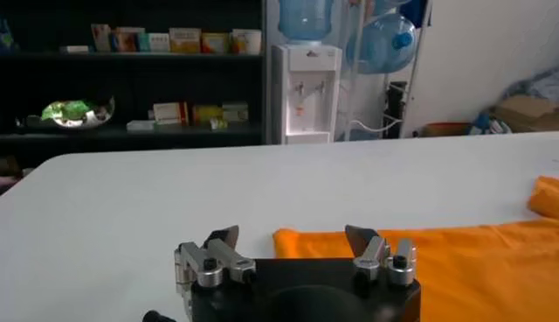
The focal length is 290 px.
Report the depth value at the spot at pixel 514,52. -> 1939 millimetres
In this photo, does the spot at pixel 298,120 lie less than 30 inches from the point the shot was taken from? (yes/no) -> no
